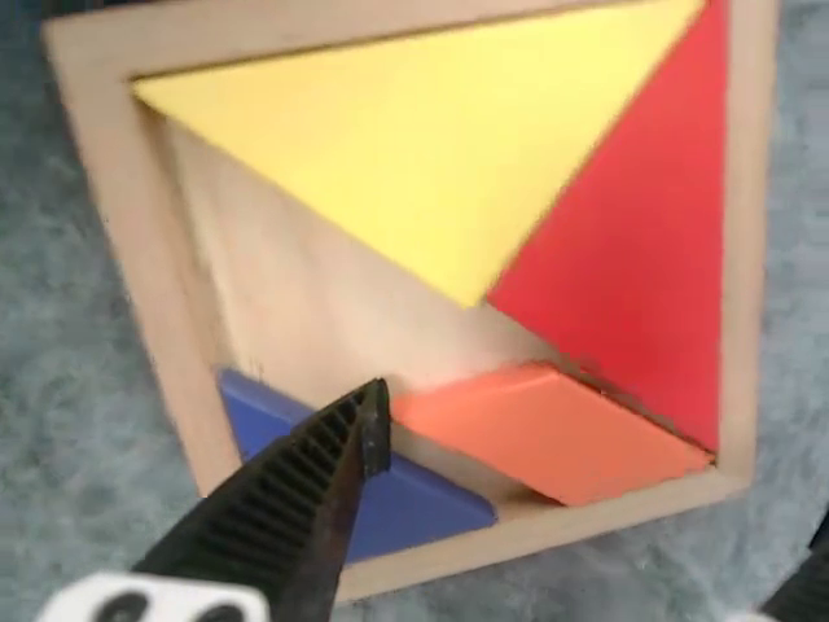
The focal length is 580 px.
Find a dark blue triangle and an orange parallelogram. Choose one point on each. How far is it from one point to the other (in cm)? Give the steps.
Dark blue triangle: at (415, 506), depth: about 12.5 cm
Orange parallelogram: at (557, 441), depth: about 12.4 cm
Offset across the image: about 3.3 cm
Depth offset = 12.5 - 12.4 = 0.1 cm
Total distance = sqrt(offset across the image^2 + depth offset^2) = sqrt(3.3^2 + 0.1^2) = 3.3 cm
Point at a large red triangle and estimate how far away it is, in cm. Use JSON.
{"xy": [635, 272], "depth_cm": 11.7}
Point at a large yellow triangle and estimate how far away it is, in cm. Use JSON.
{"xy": [429, 144], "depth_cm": 10.2}
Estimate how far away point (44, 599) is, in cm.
12.6
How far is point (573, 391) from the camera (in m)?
0.12
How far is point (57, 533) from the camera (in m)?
0.12
